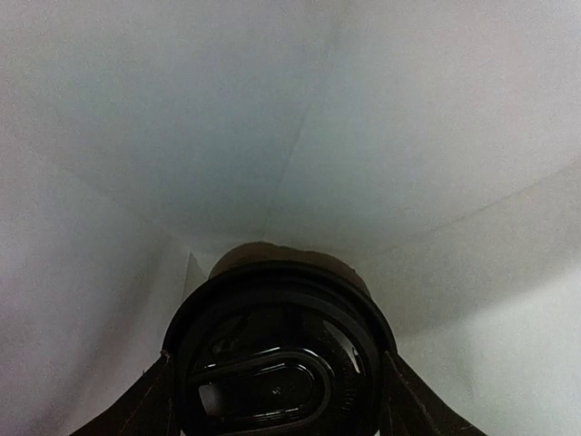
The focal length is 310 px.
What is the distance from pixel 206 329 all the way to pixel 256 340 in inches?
0.64

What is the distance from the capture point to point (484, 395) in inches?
5.21

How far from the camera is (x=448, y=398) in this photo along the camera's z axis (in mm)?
147

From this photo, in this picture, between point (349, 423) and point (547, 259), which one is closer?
point (349, 423)

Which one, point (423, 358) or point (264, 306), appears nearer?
point (264, 306)

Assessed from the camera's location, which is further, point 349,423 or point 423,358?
point 423,358

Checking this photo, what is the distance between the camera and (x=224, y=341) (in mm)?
91

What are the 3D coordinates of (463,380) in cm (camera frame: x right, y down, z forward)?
(10.9, 10.0, 14.5)

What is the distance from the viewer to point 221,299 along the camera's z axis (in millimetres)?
94

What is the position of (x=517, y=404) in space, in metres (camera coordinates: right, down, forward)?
(0.136, 0.110, 0.117)

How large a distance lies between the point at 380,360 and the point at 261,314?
0.04 m

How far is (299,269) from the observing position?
0.316 ft

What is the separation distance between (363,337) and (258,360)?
0.111 ft

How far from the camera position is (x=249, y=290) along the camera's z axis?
3.71 inches

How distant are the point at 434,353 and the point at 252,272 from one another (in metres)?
0.14

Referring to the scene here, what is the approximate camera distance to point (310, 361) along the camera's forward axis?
0.09 m

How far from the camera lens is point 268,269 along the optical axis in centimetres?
9.7

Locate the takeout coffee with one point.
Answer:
(263, 257)
